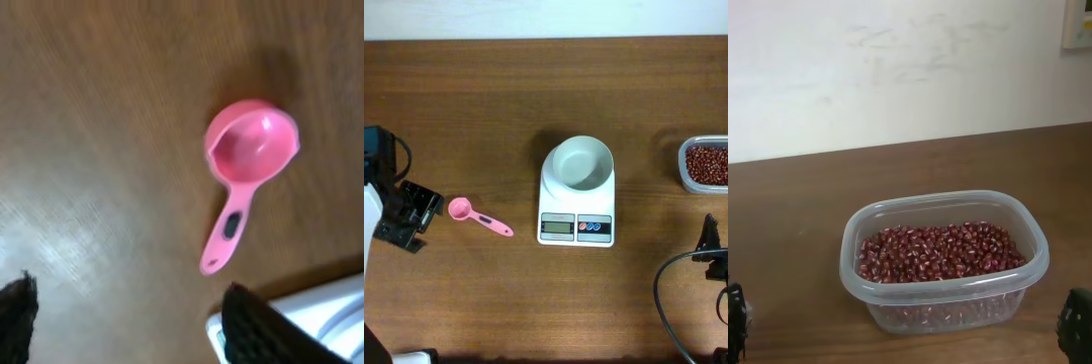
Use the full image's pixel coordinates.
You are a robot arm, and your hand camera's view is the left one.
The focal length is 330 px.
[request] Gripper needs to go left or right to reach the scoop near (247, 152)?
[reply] right
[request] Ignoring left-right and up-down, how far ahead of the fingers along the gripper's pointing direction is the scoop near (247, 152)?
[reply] around 110mm
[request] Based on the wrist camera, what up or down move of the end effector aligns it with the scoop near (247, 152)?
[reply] up by 4mm
